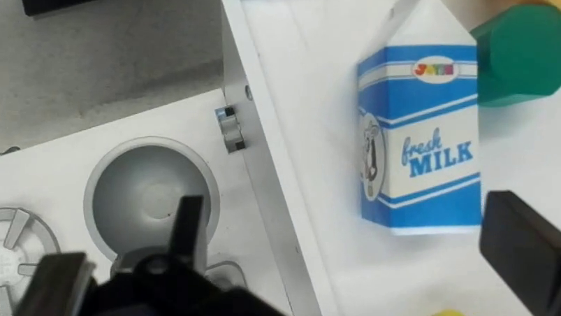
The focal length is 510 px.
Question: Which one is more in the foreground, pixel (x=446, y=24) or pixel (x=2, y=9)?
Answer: Pixel (x=446, y=24), I think.

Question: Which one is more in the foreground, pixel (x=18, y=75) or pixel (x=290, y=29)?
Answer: Pixel (x=290, y=29), I think.

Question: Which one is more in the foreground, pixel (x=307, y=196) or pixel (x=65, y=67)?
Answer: Pixel (x=307, y=196), I think.

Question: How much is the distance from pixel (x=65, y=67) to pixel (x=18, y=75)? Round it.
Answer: The distance is about 10 centimetres.

